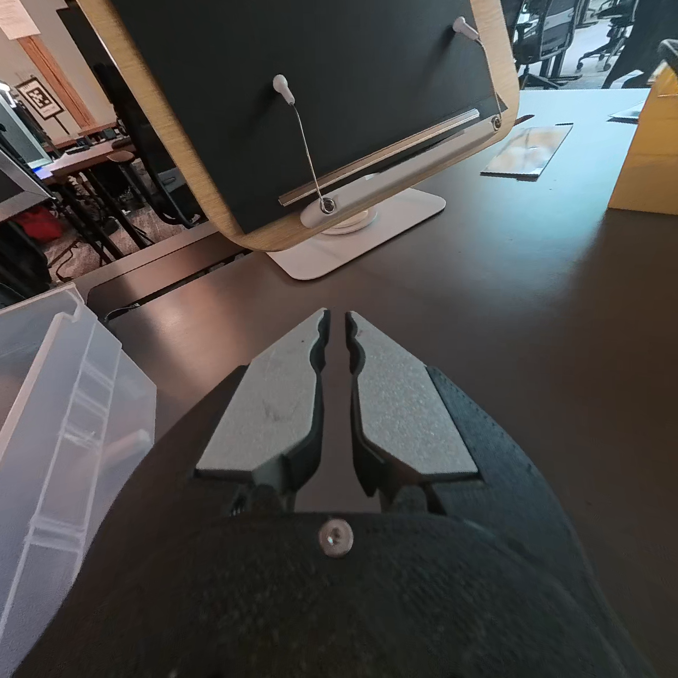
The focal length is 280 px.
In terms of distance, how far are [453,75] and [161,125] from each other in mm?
252

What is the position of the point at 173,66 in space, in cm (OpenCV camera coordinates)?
(-10.5, -17.3, 18.1)

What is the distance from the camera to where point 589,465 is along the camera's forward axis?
0.150m

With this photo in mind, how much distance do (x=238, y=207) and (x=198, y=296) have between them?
16.9 centimetres

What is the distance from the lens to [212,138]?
19.3 cm

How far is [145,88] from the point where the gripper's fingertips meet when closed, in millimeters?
188

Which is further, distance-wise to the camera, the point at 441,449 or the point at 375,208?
the point at 375,208

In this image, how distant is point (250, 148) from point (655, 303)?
12.32 inches

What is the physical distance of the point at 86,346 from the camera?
6.78 inches

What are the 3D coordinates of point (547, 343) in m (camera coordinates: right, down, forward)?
(0.149, 0.003, 0.203)

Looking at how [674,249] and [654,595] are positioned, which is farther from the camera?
[674,249]

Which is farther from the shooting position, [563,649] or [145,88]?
[145,88]

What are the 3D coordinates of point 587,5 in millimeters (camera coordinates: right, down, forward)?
(3531, -4734, 4038)

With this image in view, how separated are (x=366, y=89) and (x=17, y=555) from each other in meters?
0.328

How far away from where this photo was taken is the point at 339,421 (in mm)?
195

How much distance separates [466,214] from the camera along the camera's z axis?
0.339m

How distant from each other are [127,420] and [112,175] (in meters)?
3.579

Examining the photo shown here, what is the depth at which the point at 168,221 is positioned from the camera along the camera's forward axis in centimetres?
157.8

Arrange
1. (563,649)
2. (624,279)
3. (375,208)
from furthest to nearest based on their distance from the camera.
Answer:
1. (375,208)
2. (624,279)
3. (563,649)

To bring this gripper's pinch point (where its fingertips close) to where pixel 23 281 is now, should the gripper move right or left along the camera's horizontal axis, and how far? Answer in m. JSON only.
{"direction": "left", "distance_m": 1.677}

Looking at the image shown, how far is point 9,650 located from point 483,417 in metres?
0.149

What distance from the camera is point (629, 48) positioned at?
4.348 ft

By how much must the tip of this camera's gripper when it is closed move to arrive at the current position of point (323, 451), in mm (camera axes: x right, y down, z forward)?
(-10, 87, 31)

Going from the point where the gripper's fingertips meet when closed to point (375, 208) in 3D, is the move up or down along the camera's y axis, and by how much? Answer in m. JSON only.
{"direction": "up", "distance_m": 0.165}

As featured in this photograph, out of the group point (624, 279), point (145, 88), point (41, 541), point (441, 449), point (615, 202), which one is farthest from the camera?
point (615, 202)

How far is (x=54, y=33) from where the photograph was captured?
2930 millimetres

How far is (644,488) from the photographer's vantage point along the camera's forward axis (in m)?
0.139
